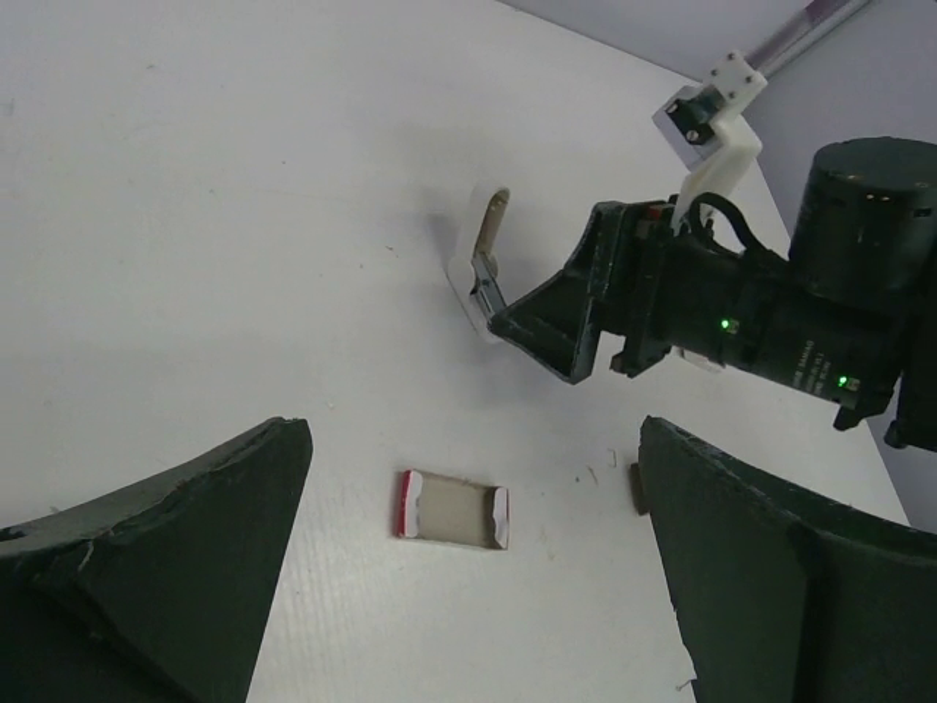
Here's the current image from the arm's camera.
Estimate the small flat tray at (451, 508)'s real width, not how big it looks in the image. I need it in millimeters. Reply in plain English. Side to side, the width of the small flat tray at (451, 508) is about 39 millimeters.
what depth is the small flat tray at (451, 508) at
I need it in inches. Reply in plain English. In camera coordinates, the small flat tray at (451, 508) has a depth of 13.6 inches.
